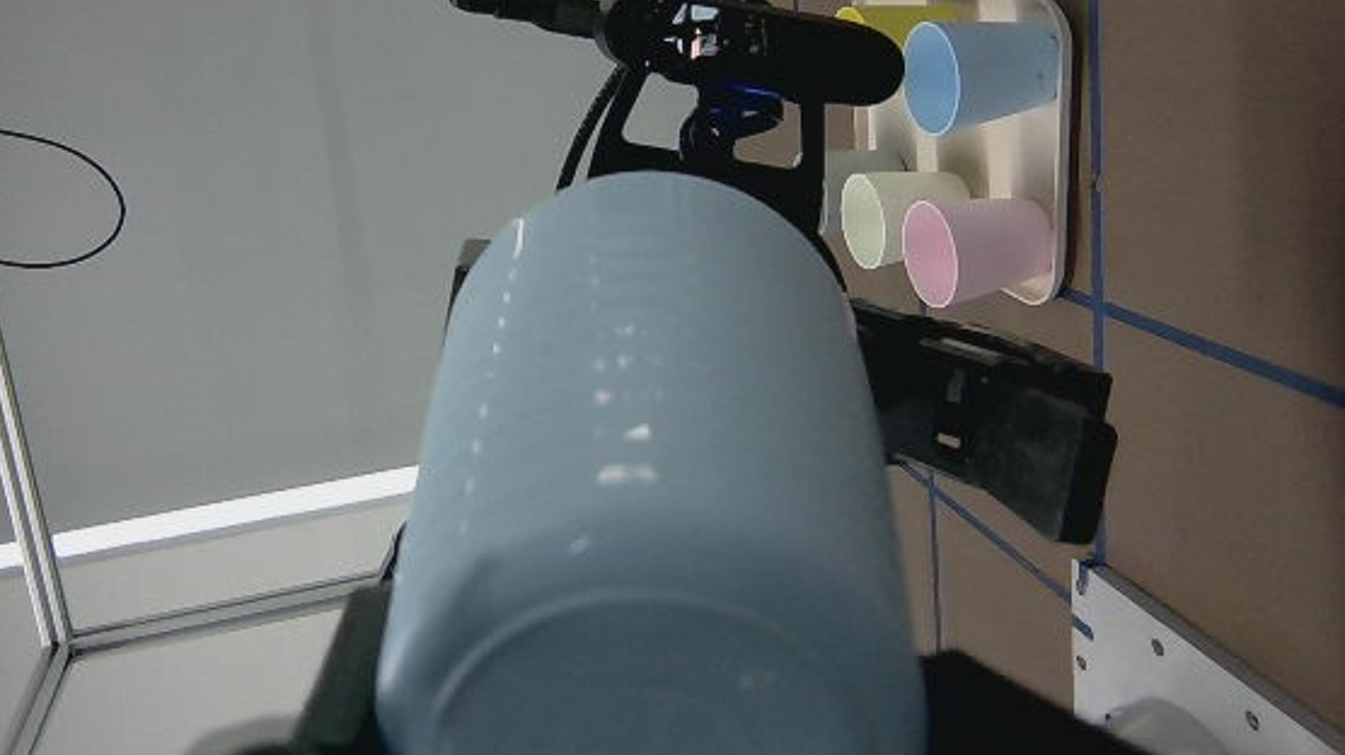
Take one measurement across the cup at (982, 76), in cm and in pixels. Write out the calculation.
Physical size ≈ 6.3 cm
Edge pixels: (982, 22), (982, 119)
Size in pixels = 119 − 22 = 97 px
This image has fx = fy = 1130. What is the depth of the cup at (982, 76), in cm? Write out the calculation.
Distance from the camera = focal length × physical size / size in pixels = 1130 × 6.3 / 97 = 73.4 cm
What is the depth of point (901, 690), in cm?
10.9
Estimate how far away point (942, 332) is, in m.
0.256
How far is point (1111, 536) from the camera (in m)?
0.779
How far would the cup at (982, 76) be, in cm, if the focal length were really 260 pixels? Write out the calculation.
Distance from the camera = focal length × physical size / size in pixels = 260 × 6.3 / 97 = 16.9 cm
